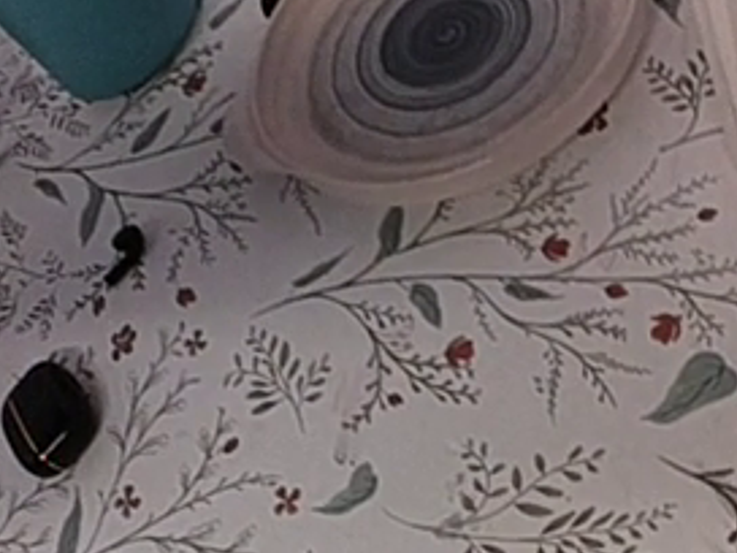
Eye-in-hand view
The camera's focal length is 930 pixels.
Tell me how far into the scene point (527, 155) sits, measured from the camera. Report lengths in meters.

0.34 meters

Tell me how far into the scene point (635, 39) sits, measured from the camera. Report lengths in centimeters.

35 centimeters

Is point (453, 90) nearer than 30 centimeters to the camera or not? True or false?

False

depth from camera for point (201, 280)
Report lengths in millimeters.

423 millimeters

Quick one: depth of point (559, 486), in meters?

0.30 meters

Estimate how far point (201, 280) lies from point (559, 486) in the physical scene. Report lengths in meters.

0.20 meters

